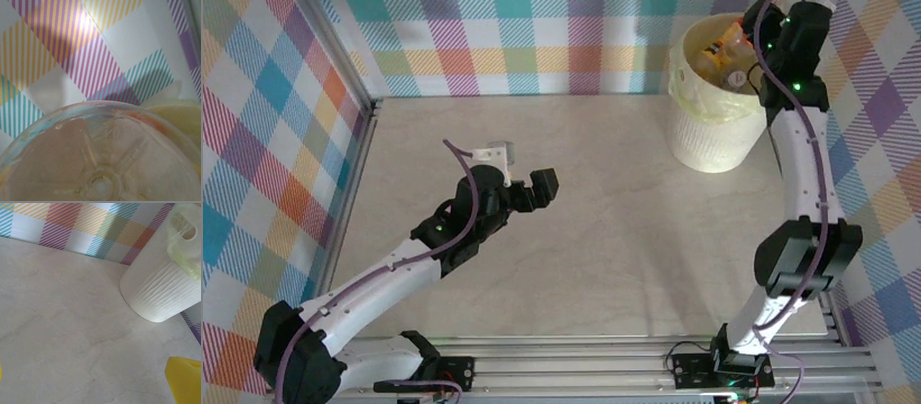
jaw tip to the bin at (159, 291) distance (centimetres): 42.0
